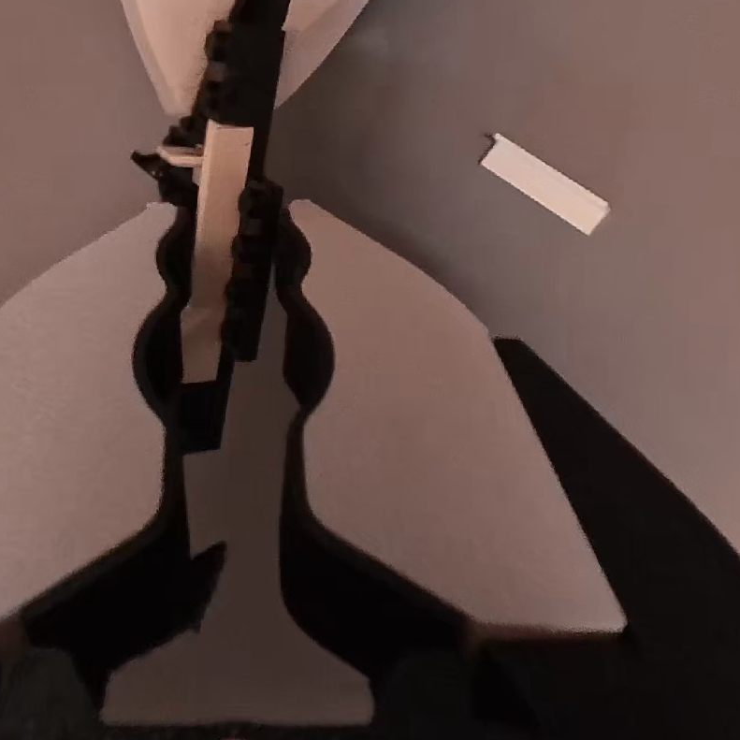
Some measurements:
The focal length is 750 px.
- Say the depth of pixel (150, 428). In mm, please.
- About 80 mm from the camera.
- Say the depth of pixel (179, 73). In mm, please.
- About 121 mm from the camera.
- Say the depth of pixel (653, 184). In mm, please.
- About 192 mm from the camera.
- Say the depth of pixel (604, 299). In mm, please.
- About 196 mm from the camera.
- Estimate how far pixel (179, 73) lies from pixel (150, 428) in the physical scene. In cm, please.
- Straight line: 7.1 cm.
